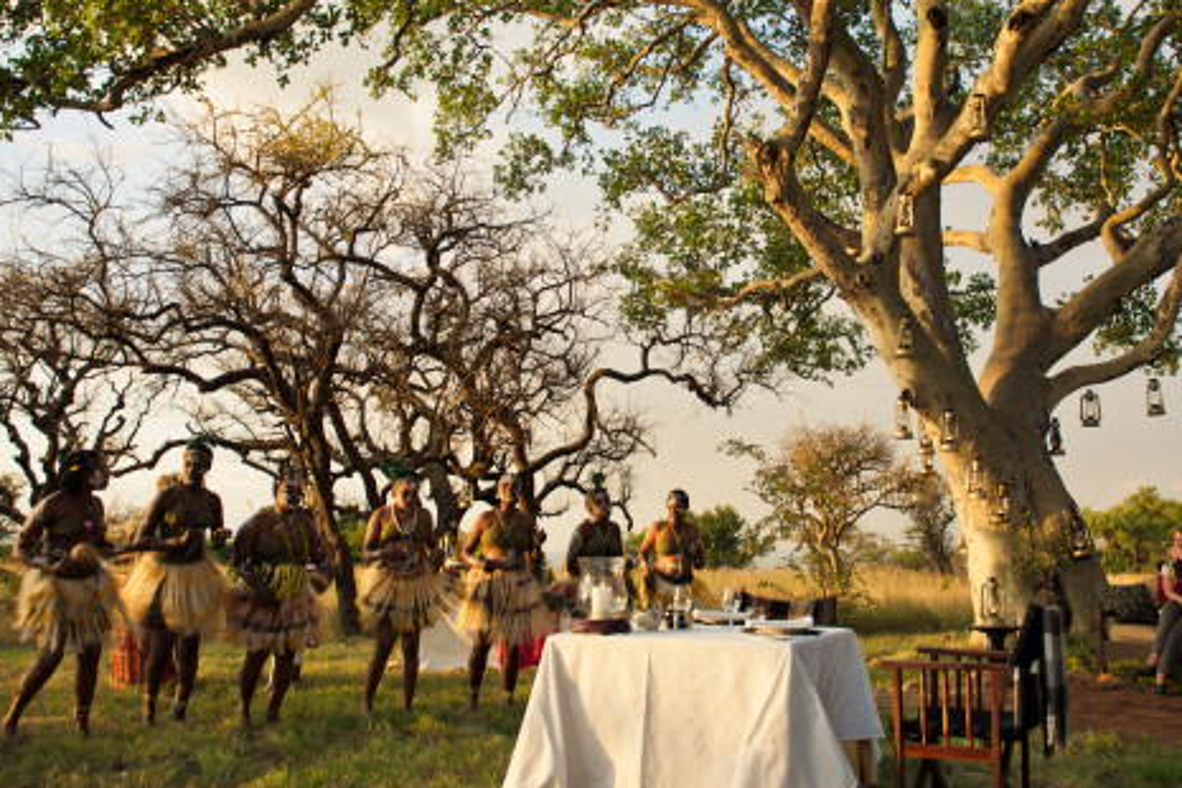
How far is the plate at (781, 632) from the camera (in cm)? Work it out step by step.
Edges: (745, 630), (818, 633)
Physical span ≈ 38.2 cm
Span in the image = √((818 − 745)² + (633 − 630)²) = 73 px
Focal length ≈ 1180 px
Distance from the camera = focal length × physical span ÷ span in the image = 1180 × 38.2 ÷ 73 = 617.5 cm
